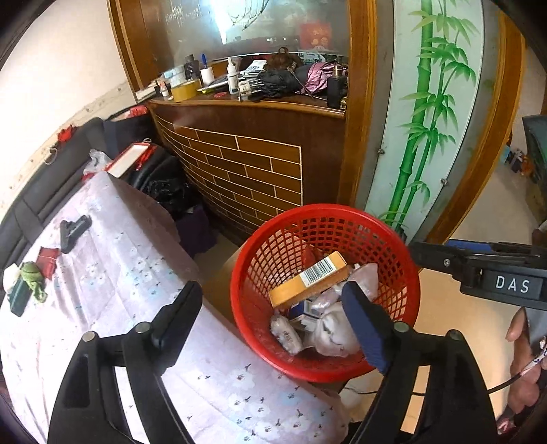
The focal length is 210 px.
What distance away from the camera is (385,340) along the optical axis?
6.6 centimetres

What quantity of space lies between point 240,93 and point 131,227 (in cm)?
36.4

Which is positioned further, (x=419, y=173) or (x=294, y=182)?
(x=294, y=182)

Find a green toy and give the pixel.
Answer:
[32,275]

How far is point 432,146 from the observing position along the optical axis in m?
0.358

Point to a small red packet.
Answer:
[46, 260]

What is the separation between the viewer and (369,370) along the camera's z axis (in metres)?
0.141

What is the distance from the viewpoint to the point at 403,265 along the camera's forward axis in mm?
211

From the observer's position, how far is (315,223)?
280mm

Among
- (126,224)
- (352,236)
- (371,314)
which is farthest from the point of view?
(126,224)

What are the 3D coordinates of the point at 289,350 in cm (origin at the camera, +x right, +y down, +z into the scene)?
(2.1, 15.2, 22.6)

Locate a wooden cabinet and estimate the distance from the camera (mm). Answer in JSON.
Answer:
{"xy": [246, 171], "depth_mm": 654}

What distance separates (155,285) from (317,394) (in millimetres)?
251

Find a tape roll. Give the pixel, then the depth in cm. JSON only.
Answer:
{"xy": [185, 91], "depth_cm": 53.1}

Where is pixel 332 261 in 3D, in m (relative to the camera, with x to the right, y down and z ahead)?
(0.072, 0.041, 0.247)

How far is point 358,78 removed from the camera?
0.269 metres

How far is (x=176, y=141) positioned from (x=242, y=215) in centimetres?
48.0

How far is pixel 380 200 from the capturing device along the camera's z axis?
0.586 metres

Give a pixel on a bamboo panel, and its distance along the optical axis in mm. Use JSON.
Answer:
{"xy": [427, 120], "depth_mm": 326}

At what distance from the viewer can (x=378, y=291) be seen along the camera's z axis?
0.250 metres

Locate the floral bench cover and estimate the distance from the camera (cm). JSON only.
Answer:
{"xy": [113, 273], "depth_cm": 27.7}

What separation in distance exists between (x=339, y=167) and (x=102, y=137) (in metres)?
1.421

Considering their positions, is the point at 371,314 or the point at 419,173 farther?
the point at 419,173
